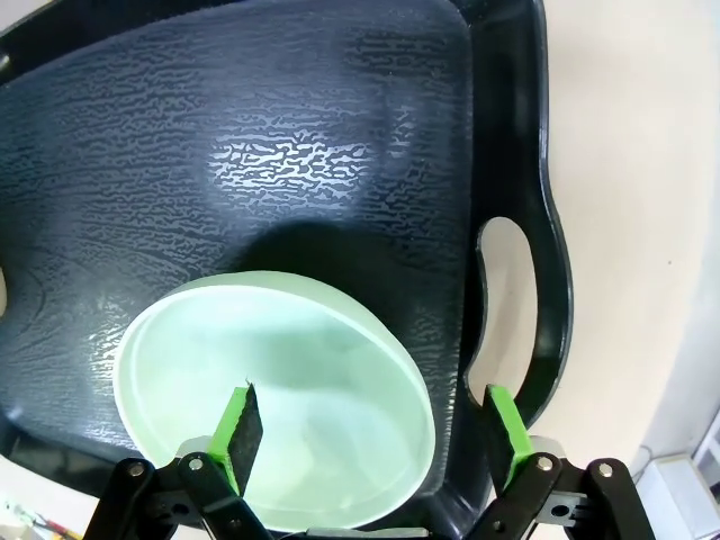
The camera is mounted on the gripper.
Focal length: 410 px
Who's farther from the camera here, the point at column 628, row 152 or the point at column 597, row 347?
the point at column 597, row 347
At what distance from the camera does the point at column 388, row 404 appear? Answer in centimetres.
14.3cm
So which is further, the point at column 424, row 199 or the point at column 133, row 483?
the point at column 424, row 199
